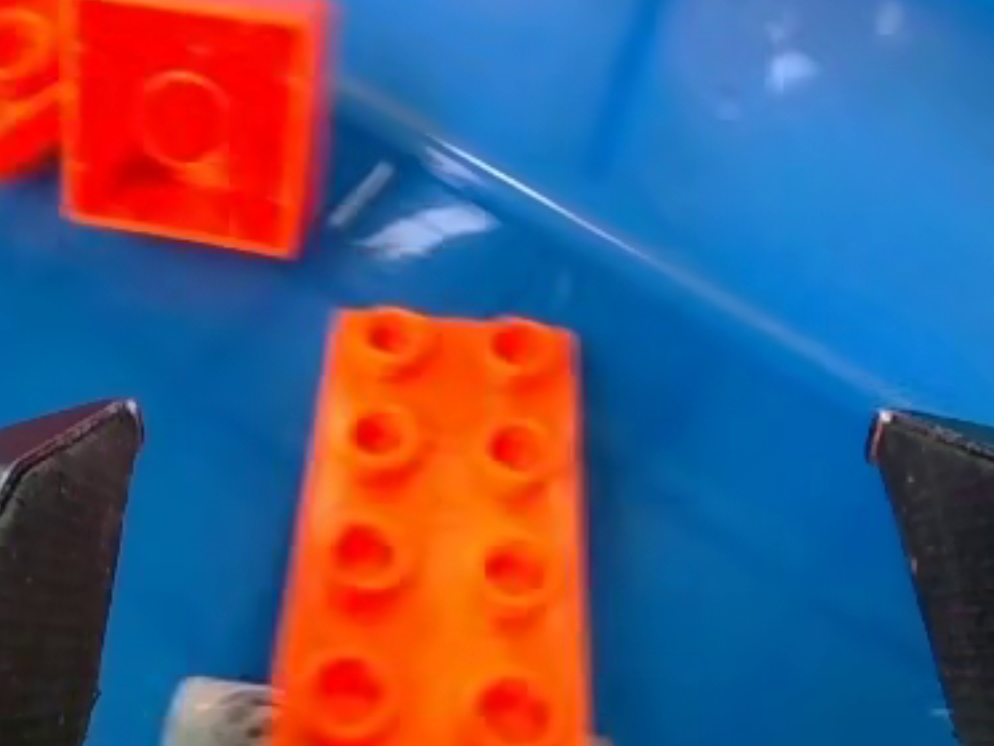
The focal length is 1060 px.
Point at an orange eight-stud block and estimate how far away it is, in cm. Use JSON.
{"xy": [425, 566], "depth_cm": 12.0}
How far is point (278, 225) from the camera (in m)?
0.153
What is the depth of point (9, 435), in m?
0.086
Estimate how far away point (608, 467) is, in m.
0.142
